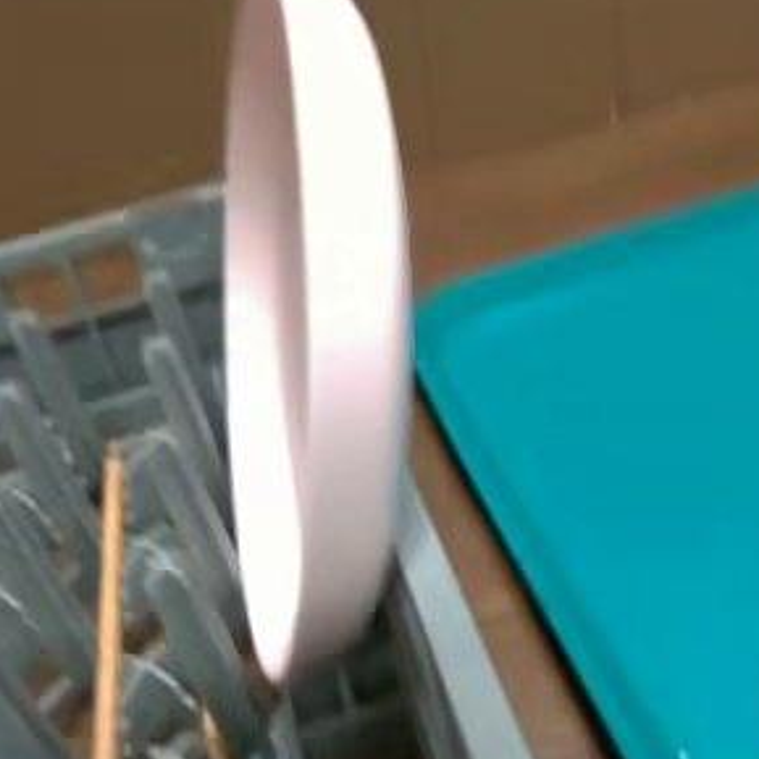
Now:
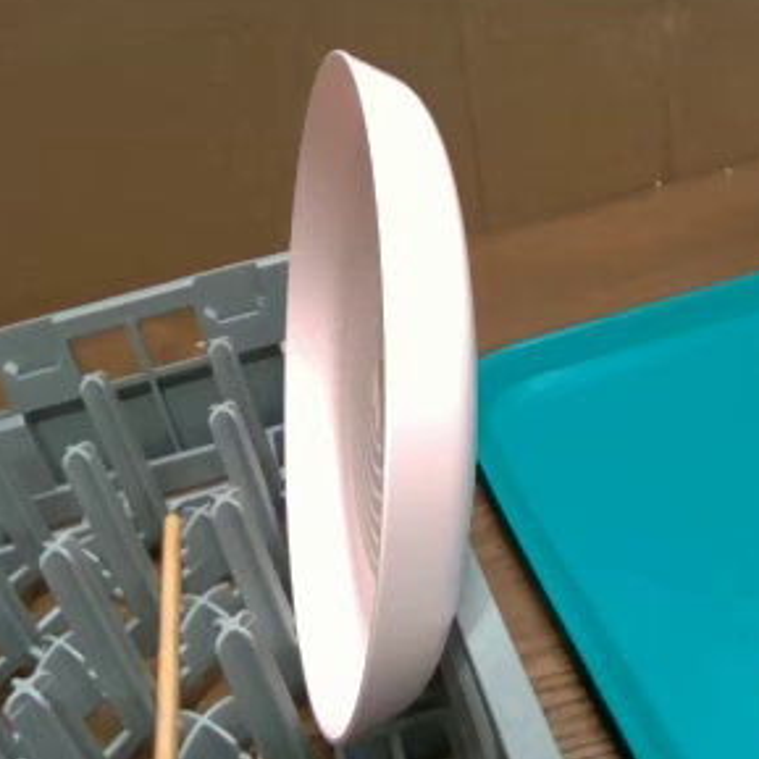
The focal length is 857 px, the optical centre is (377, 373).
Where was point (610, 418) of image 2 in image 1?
[563, 351]
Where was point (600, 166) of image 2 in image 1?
[554, 95]
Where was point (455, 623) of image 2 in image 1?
[395, 558]
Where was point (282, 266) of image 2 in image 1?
[219, 195]
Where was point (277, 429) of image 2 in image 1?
[220, 367]
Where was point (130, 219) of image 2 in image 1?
[66, 154]
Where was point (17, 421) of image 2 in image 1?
out of view
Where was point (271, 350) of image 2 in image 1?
[212, 285]
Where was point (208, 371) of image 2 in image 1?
[147, 309]
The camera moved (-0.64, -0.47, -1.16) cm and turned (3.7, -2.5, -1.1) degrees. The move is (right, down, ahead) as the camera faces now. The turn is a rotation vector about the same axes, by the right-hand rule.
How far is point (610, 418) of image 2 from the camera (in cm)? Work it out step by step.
In image 1: (563, 351)
Lens distortion: small
Corrected for the turn = (563, 351) rotated by (-3.7, 2.5, 1.1) degrees = (603, 410)
Disparity in y = 410 - 418 = -8 px, too small to triangulate
Depth: about 40.1 cm
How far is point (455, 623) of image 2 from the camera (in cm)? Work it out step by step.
In image 1: (395, 558)
Lens distortion: small
Corrected for the turn = (395, 558) rotated by (-3.7, 2.5, 1.1) degrees = (429, 618)
Disparity in x = 429 - 455 = -26 px
Pixels from centre = 429 - 377 = 52 px
Depth = (focal length * move right - pixels from centre * move ahead) / disparity = (857 * (-0.64) - 52 * (-1.16)) / (-26) = (-548.48 - (-60.32)) / (-26) = -488.16 / (-26) = 18.8 cm
